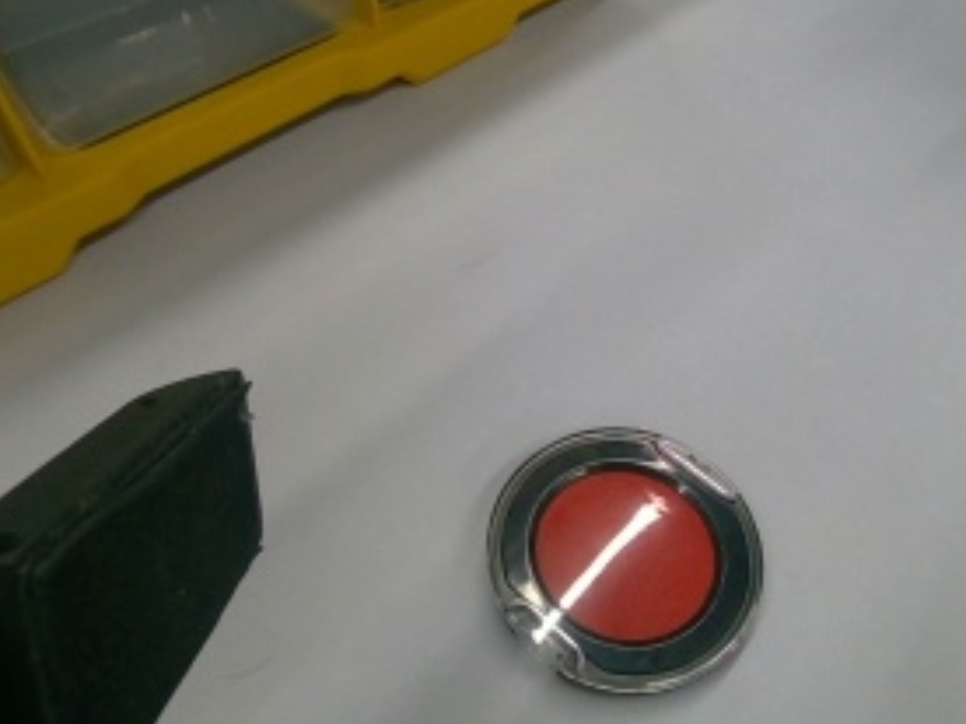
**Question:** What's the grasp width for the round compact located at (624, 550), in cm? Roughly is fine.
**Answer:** The width of the round compact located at (624, 550) is 6 cm.

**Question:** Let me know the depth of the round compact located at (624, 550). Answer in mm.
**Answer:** The distance between the lens and the round compact located at (624, 550) is 170 mm.

